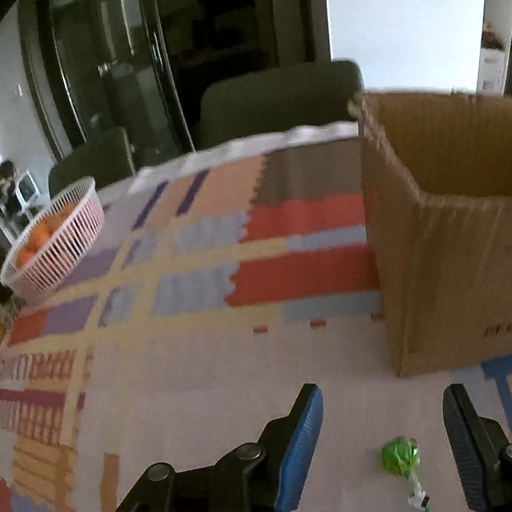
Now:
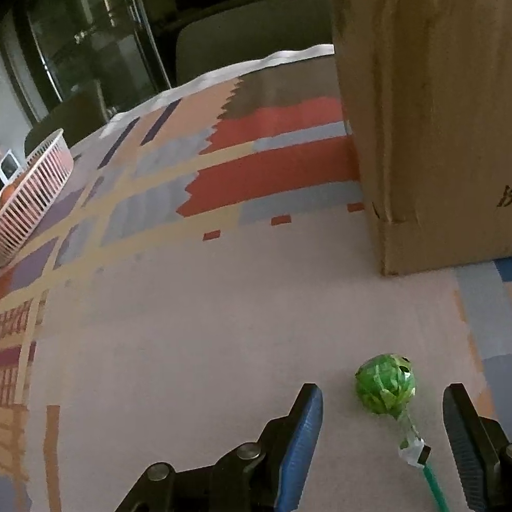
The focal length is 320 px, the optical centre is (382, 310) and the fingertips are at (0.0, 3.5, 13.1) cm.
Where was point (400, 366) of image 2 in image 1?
[410, 444]
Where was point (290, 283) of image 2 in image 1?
[328, 378]
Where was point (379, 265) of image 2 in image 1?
[396, 370]
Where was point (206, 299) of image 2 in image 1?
[260, 385]
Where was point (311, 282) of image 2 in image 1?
[344, 378]
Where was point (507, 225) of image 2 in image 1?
[490, 344]
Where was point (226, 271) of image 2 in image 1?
[275, 363]
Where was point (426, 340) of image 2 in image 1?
[429, 425]
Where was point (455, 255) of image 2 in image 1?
[451, 363]
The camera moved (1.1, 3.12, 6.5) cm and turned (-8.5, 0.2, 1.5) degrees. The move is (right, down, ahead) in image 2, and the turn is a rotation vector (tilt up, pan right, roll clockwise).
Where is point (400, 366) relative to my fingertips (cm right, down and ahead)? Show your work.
Match in image 1: (410, 444)
Lens distortion: too large to triangulate
Estimated depth ≈ 12.3 cm
Right of the camera = (x - centre x) * depth / focal length = (400 - 382) * 12.3 / 320 = 0.7 cm
Down from the camera = (y - centre y) * depth / focal length = (366 - 310) * 12.3 / 320 = 2.2 cm
From the fingertips = (right, down, depth) - fingertips = (0.7, 2.2, 12.3) - (0.0, 3.5, 13.1) = (0.7, -1.3, -0.8) cm
Between the fingers? maybe
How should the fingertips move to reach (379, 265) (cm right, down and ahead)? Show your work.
Match in image 1: (396, 370)
Lens distortion: small
With the camera's turn undone = (396, 370) rotated by (8.5, -0.2, -1.5) degrees = (396, 321)
Parallax in y = 321 - 265 = 56 px
Pixels from centre = 321 - 310 = 11 px
Depth = (focal length * move down - pixels from centre * move ahead) / parallax = (320 * 3.12 - 11 * 6.5) / 56 = (998.4 - 71.5) / 56 = 926.9 / 56 = 16.6 cm
Right of the camera = (x - centre x) * depth / focal length = (379 - 382) * 16.6 / 320 = -0.2 cm
Down from the camera = (y - centre y) * depth / focal length = (265 - 310) * 16.6 / 320 = -2.3 cm
From the fingertips = (right, down, depth) - fingertips = (-0.2, -2.3, 16.6) - (0.0, 3.5, 13.1) = (-0.2, -5.8, 3.5) cm
Between the fingers? no
